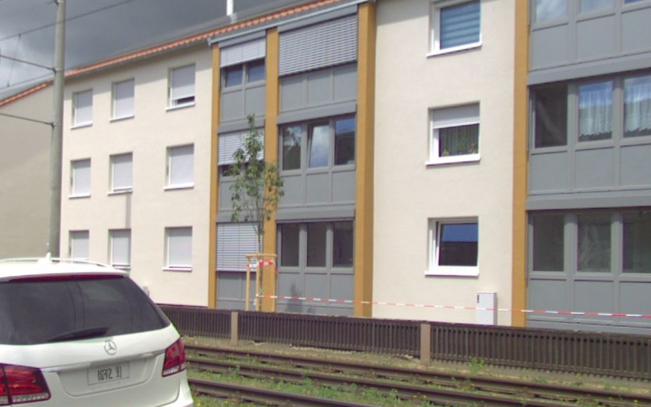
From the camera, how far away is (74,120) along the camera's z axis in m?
25.6

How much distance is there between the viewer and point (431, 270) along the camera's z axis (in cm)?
1743

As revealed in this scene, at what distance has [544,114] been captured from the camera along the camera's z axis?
57.0 feet

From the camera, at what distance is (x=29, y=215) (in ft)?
105

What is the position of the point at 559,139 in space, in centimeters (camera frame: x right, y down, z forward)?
(533, -142, 1712)

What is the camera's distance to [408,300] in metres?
17.5

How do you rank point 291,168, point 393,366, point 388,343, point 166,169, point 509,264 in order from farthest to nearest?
1. point 166,169
2. point 291,168
3. point 509,264
4. point 388,343
5. point 393,366

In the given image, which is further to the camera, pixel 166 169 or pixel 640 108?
pixel 166 169

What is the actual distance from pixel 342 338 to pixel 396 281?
5.89 m

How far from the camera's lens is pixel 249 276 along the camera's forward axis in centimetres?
1662

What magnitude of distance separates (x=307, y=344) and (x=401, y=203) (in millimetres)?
6399

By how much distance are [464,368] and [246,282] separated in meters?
9.96

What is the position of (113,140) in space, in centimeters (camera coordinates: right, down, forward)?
(-768, -226, 2407)

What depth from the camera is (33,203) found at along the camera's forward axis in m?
32.1

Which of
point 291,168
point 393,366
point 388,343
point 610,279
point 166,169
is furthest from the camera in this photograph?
point 166,169

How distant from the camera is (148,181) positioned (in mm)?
22885

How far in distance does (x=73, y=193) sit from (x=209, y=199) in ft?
23.9

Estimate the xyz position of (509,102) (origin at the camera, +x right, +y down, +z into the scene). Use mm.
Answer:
(4101, -2196, 16658)

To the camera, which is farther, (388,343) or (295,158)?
(295,158)

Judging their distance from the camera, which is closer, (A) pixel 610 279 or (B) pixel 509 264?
(A) pixel 610 279

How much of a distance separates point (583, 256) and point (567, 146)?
7.45 feet

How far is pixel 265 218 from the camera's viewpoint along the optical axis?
19.4 m

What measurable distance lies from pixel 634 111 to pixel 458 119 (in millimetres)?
3806
